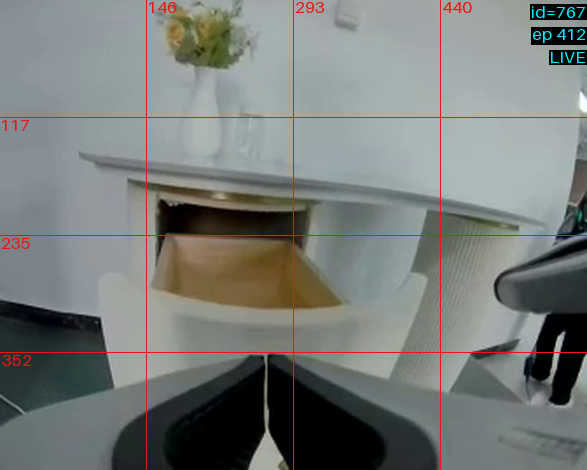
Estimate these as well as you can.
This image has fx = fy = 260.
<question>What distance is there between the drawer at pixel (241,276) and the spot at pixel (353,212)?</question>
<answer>66.1 centimeters</answer>
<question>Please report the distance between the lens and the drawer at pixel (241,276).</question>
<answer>46.2 centimeters</answer>
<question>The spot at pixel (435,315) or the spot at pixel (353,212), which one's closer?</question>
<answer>The spot at pixel (435,315)</answer>
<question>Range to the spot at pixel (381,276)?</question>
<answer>114.6 centimeters</answer>
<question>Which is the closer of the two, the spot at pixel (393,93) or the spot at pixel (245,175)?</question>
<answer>The spot at pixel (245,175)</answer>
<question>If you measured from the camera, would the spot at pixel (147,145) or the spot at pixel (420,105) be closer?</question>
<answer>The spot at pixel (147,145)</answer>
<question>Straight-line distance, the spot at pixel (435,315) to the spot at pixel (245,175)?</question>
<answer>73.4 centimeters</answer>
